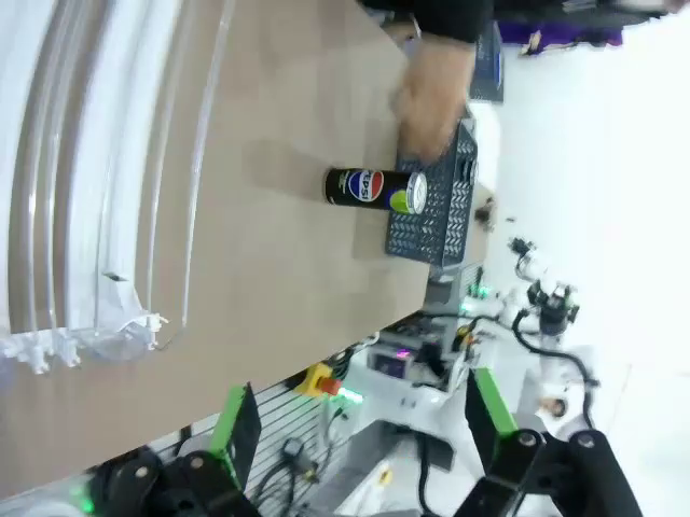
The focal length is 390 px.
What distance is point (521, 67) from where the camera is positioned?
3.72 metres

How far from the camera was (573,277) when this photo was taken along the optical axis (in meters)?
3.90

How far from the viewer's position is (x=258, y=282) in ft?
1.50

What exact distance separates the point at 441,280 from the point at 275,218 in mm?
2491

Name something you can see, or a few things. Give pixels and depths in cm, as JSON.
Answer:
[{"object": "dark can", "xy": [376, 189], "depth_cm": 50.7}, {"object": "dispenser", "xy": [98, 183], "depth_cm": 24.9}]

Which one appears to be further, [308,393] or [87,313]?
[308,393]

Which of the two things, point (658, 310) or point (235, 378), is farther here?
point (658, 310)

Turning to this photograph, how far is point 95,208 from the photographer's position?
9.85 inches

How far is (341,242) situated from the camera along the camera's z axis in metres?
0.63

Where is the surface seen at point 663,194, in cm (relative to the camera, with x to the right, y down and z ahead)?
(342.8, -93.2, 326.5)

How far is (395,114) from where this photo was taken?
0.72m

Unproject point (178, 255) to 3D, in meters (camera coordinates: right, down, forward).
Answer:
(-0.165, -0.022, 0.344)

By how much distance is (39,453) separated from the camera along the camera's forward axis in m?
0.22

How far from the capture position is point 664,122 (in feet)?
10.15

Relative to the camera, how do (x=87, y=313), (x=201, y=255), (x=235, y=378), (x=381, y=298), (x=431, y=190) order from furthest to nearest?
(x=381, y=298) → (x=431, y=190) → (x=235, y=378) → (x=201, y=255) → (x=87, y=313)

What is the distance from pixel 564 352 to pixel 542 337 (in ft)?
0.24

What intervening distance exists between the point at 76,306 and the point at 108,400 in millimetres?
97

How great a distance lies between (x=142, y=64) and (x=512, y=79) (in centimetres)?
457.4
